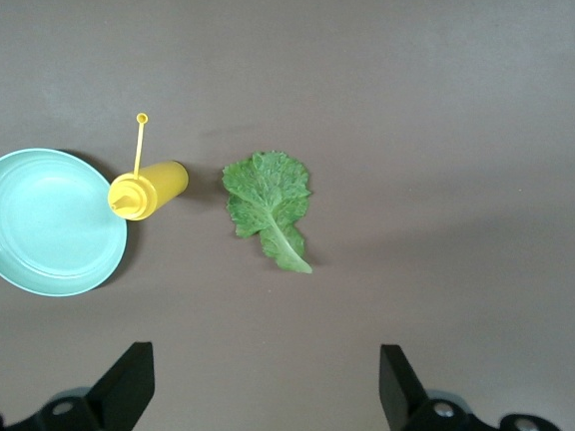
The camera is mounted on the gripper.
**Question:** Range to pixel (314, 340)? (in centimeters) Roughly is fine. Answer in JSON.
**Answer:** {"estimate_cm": 58}

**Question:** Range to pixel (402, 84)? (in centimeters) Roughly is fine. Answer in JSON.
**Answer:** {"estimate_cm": 49}

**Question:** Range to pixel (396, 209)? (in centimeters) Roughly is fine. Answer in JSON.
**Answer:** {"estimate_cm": 53}

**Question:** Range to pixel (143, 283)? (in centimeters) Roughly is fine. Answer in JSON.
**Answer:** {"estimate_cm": 55}

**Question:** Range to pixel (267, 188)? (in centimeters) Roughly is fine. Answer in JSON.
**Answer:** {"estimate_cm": 51}

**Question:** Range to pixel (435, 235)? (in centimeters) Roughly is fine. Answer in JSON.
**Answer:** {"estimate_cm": 54}

